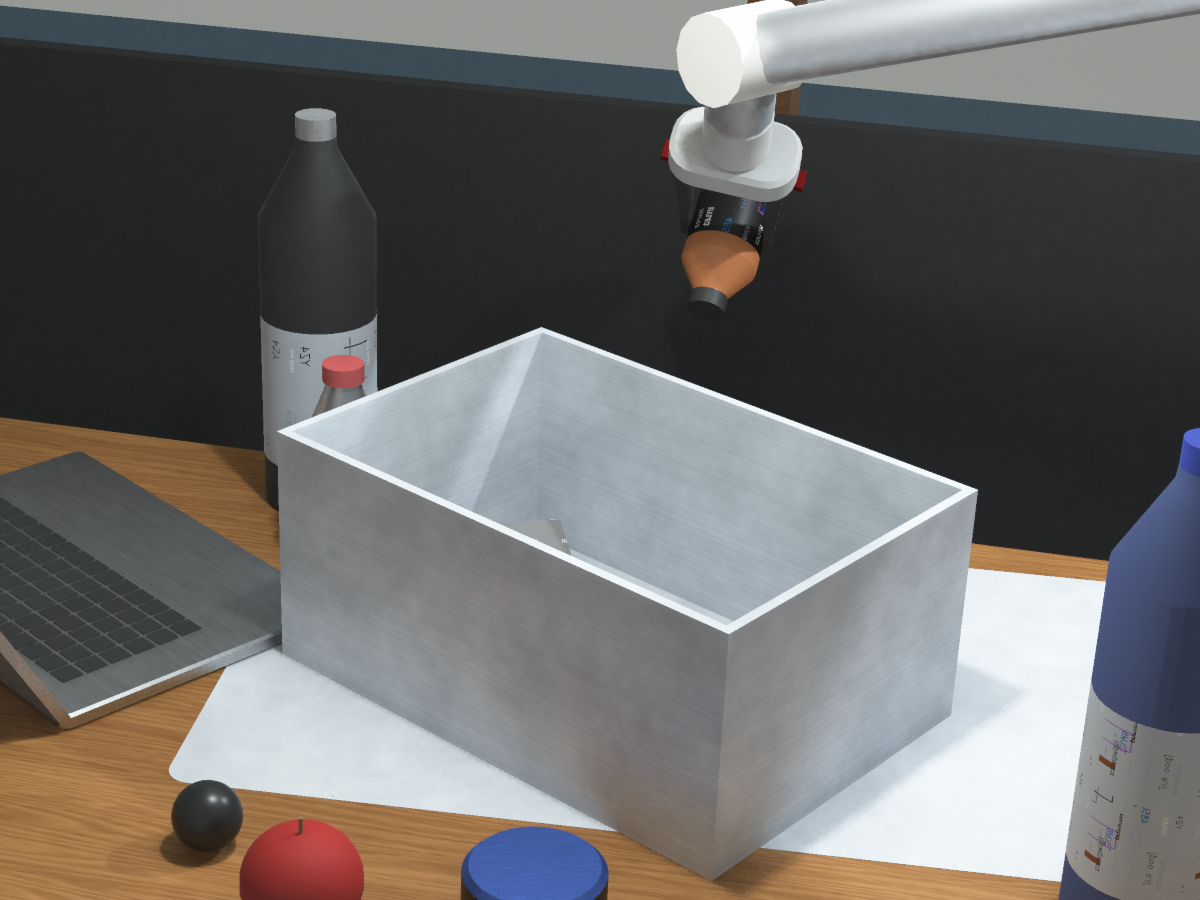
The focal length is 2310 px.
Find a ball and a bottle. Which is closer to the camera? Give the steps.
Ball: at (207, 815), depth ≈ 136.3 cm
Bottle: at (313, 280), depth ≈ 169.8 cm
Depths: 136.3 < 169.8
Closer to the camera: ball
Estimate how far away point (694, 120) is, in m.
1.73
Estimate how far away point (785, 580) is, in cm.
161.2
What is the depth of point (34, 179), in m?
2.09
